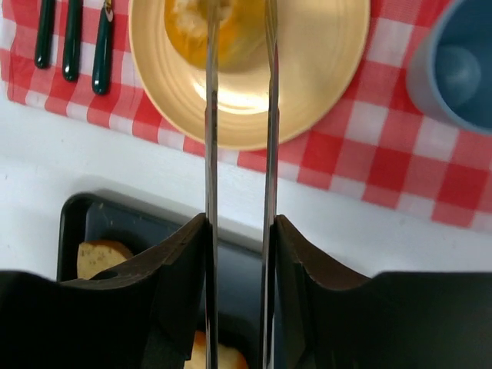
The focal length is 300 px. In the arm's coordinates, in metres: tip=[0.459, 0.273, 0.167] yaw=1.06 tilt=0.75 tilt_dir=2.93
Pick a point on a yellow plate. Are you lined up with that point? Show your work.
Yellow plate: pixel (321, 32)
Going straight down, the gripper lands at: (287, 180)
Gap right in the image ~ 0.028 m
Gap up in the image ~ 0.122 m
Image right, in the arm's axes = (cos(yaw), sin(yaw)) = (cos(1.06), sin(1.06)) = (0.489, 0.872)
Image up, in the arm's axes = (-sin(yaw), cos(yaw)) = (-0.872, 0.489)
Move = gap right * image right + gap up * image up = 0.028 * (0.489, 0.872) + 0.122 * (-0.872, 0.489) = (-0.093, 0.084) m
New position = tip + move = (0.459, 0.273) + (-0.093, 0.084) = (0.366, 0.357) m
Distance to move = sqrt((-0.093)**2 + 0.084**2) = 0.125 m
Lined up (within 0.02 m)? 0.125 >= 0.02, so no
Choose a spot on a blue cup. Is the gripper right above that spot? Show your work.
Blue cup: pixel (450, 68)
Going straight down, the gripper lands at: (287, 180)
Gap right in the image ~ 0.126 m
Gap up in the image ~ 0.092 m
Image right, in the arm's axes = (cos(yaw), sin(yaw)) = (cos(1.06), sin(1.06)) = (0.489, 0.872)
Image up, in the arm's axes = (-sin(yaw), cos(yaw)) = (-0.872, 0.489)
Move = gap right * image right + gap up * image up = 0.126 * (0.489, 0.872) + 0.092 * (-0.872, 0.489) = (-0.019, 0.155) m
New position = tip + move = (0.459, 0.273) + (-0.019, 0.155) = (0.440, 0.428) m
Distance to move = sqrt((-0.019)**2 + 0.155**2) = 0.156 m
Lined up (within 0.02 m)? 0.156 >= 0.02, so no
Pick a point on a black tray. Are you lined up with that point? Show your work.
Black tray: pixel (91, 218)
Going straight down, the gripper lands at: (287, 180)
Gap right in the image ~ -0.234 m
Gap up in the image ~ -0.057 m
Image right, in the arm's axes = (cos(yaw), sin(yaw)) = (cos(1.06), sin(1.06)) = (0.489, 0.872)
Image up, in the arm's axes = (-sin(yaw), cos(yaw)) = (-0.872, 0.489)
Move = gap right * image right + gap up * image up = -0.234 * (0.489, 0.872) + (-0.057) * (-0.872, 0.489) = (-0.065, -0.232) m
New position = tip + move = (0.459, 0.273) + (-0.065, -0.232) = (0.394, 0.041) m
Distance to move = sqrt((-0.065)**2 + (-0.232)**2) = 0.241 m
Lined up (within 0.02 m)? 0.241 >= 0.02, so no
